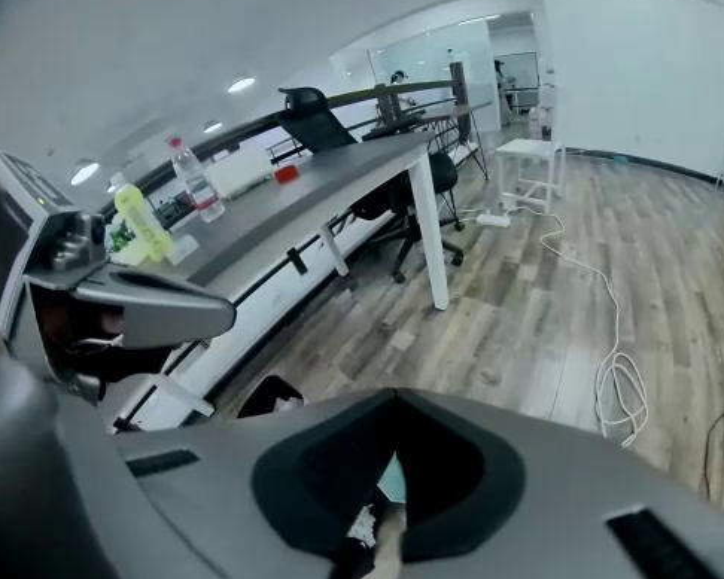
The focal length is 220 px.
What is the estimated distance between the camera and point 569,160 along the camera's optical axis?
5.350 ft

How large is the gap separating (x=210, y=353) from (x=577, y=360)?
1.769 m

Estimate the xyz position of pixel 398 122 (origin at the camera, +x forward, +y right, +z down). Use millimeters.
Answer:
(681, 115, -596)

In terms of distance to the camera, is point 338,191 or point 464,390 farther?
point 464,390

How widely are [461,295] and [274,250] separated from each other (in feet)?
2.940

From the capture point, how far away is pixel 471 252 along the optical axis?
3.886ft

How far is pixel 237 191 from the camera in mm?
673

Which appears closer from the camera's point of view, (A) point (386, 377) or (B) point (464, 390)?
(B) point (464, 390)

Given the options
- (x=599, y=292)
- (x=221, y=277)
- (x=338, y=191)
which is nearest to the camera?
(x=221, y=277)

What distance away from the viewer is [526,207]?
1.289 m

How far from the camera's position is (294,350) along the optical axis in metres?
1.141

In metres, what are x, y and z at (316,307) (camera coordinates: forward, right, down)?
(1.320, -0.265, 0.104)

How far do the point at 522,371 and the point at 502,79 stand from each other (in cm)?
506.6

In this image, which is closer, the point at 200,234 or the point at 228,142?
the point at 200,234

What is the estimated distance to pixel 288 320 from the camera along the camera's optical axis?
1.299 m

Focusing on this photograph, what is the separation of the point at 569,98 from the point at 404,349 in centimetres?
314.2

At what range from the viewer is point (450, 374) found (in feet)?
2.540

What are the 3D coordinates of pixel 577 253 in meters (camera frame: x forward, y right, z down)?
(0.877, 1.140, -0.180)

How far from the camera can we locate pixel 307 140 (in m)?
0.901

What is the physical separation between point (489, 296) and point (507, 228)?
1.996 feet

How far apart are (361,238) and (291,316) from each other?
68.4cm

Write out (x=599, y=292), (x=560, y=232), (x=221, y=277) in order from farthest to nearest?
(x=560, y=232) → (x=599, y=292) → (x=221, y=277)

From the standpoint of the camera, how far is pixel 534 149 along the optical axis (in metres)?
1.046
